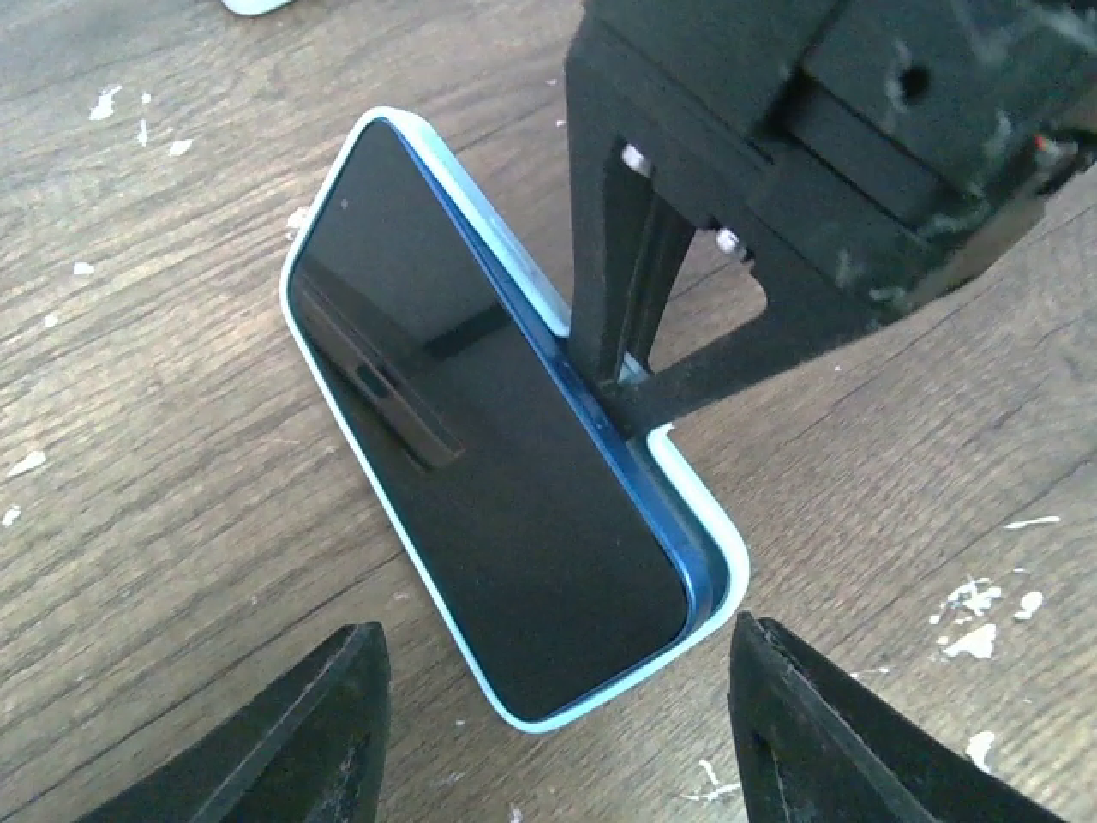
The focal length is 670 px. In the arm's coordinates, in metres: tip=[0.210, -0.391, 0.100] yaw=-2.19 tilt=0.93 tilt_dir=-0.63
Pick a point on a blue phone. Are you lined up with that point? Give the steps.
Blue phone: pixel (576, 558)
Where the gripper would land if it went straight down: (557, 705)
Offset right in the picture ~ 0.004 m
Offset up in the picture ~ 0.027 m
Picture right, in the arm's axes = (cos(yaw), sin(yaw)) = (cos(-2.19), sin(-2.19)) = (-0.580, -0.814)
Picture up, in the arm's axes = (-sin(yaw), cos(yaw)) = (0.814, -0.580)
Move = offset right * picture right + offset up * picture up = 0.004 * (-0.580, -0.814) + 0.027 * (0.814, -0.580) = (0.020, -0.019) m
New position = tip + move = (0.210, -0.391) + (0.020, -0.019) = (0.230, -0.410) m
Length of the move = sqrt(0.020**2 + (-0.019)**2) = 0.028 m
Lined up (within 0.02 m)? 0.028 >= 0.02, so no
